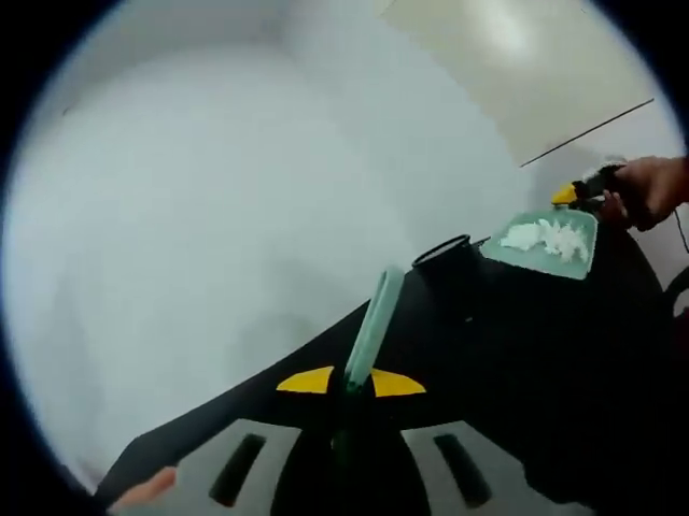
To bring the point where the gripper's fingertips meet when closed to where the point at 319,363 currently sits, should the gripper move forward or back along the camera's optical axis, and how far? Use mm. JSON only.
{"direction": "forward", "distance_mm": 278}

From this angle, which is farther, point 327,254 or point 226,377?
point 327,254

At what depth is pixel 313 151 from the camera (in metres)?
0.77

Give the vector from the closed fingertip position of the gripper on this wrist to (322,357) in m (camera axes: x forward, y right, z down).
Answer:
(0.309, -0.055, 0.143)

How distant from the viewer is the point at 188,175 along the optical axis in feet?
1.70

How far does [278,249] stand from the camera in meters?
0.63

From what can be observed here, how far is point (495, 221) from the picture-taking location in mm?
604

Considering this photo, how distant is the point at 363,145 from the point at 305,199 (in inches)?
14.47

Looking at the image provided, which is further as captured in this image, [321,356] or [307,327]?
[307,327]

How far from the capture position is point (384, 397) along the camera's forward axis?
0.252 ft

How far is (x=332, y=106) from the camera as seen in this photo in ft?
2.82

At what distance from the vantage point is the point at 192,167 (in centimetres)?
52.6

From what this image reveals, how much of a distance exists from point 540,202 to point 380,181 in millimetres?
607

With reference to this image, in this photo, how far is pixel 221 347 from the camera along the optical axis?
0.48 meters

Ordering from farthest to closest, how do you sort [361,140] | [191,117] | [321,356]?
[361,140], [191,117], [321,356]

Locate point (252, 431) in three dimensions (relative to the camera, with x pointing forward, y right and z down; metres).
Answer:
(0.050, -0.030, 0.051)

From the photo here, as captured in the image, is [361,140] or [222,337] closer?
[222,337]

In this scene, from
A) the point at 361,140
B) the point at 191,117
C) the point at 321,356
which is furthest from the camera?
the point at 361,140

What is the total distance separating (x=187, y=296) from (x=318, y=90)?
102.9 centimetres

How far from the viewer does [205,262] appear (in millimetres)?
511

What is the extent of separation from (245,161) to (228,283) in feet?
1.28

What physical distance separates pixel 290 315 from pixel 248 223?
28.8cm

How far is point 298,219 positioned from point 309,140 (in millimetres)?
351

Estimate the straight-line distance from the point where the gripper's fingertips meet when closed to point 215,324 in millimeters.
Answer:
514

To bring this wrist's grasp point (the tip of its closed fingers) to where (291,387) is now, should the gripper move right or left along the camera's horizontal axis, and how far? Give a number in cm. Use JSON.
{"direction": "left", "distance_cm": 2.2}

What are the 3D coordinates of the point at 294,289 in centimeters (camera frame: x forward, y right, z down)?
(62.8, -15.9, 7.7)

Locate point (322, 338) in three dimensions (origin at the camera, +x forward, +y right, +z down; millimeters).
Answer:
(576, -75, 200)
